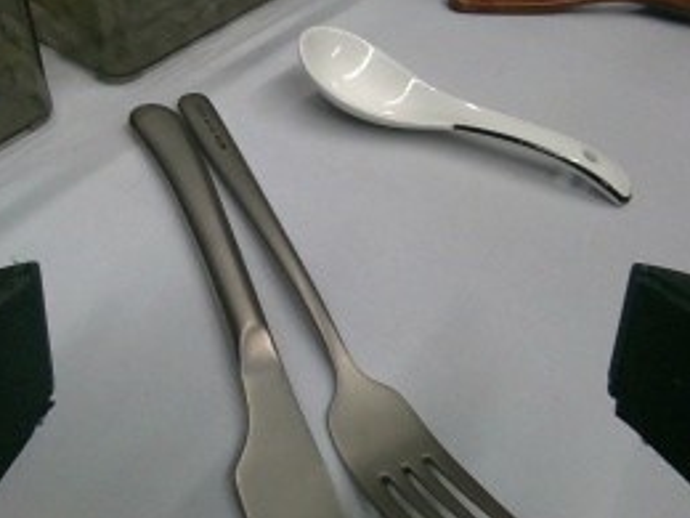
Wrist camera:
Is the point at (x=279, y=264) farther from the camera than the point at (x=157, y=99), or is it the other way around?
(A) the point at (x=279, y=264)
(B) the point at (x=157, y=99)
B
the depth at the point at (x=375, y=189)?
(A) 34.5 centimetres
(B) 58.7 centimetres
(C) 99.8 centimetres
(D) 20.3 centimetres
D
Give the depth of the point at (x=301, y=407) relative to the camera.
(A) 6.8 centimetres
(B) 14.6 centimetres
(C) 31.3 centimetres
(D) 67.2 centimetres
B
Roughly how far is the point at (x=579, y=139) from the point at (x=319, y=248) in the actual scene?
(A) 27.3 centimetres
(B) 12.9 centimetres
B
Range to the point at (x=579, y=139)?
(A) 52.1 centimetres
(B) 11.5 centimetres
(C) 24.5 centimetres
C
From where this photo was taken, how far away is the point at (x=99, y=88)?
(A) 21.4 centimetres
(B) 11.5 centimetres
A
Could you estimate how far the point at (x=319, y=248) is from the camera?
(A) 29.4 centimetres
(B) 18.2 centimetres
B
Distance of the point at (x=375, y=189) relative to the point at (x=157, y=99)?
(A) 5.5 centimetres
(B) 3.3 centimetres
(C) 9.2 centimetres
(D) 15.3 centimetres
C
